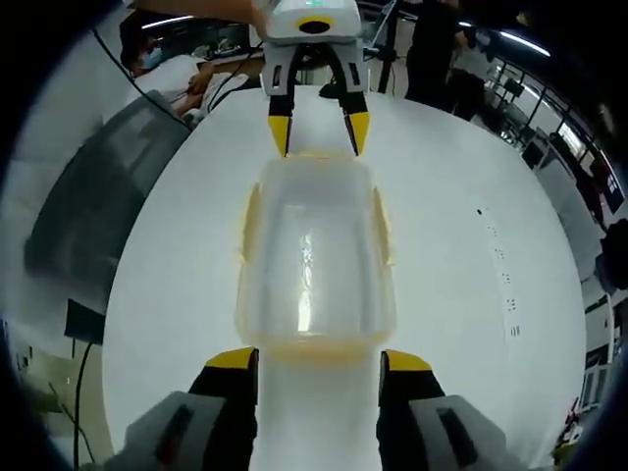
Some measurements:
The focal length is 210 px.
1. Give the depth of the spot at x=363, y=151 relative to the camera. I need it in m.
0.323
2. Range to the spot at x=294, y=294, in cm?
20.7
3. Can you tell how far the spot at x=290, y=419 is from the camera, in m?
0.147
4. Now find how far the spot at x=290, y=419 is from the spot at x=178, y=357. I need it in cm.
13.5
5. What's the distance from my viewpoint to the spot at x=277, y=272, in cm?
21.8
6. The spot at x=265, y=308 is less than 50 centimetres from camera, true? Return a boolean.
true
